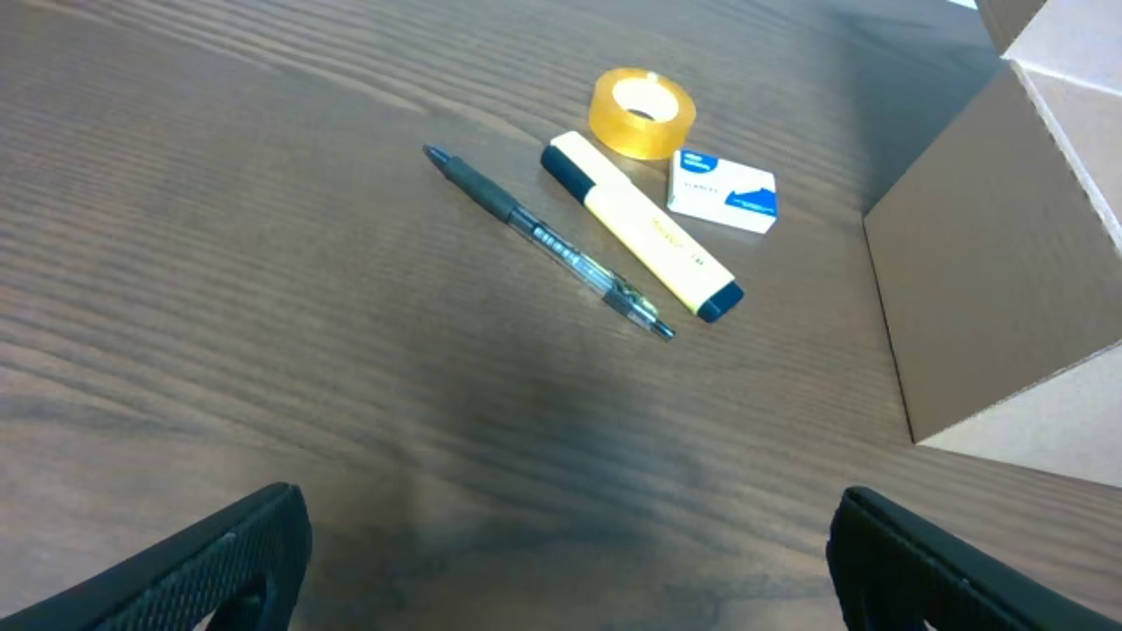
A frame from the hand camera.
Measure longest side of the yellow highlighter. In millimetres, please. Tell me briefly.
Around 115 mm, longest side.
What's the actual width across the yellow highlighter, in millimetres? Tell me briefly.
Probably around 23 mm.
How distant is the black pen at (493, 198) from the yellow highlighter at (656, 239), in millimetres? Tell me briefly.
Just about 75 mm.
